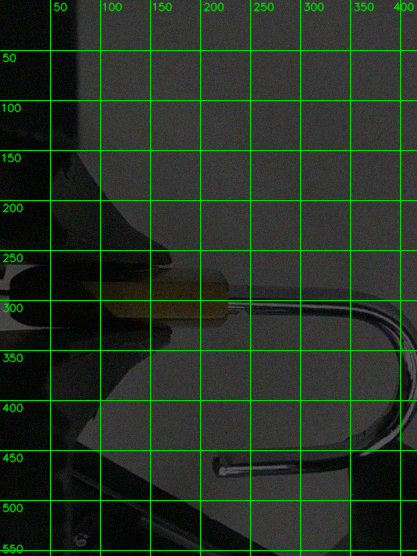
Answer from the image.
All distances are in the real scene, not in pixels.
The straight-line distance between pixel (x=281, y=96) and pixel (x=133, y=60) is 4.8 inches.
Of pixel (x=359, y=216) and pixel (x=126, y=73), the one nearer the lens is pixel (x=126, y=73).
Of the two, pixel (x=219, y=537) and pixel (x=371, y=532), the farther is pixel (x=219, y=537).
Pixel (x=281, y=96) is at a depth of 15.6 inches.
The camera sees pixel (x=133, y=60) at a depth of 13.8 inches.
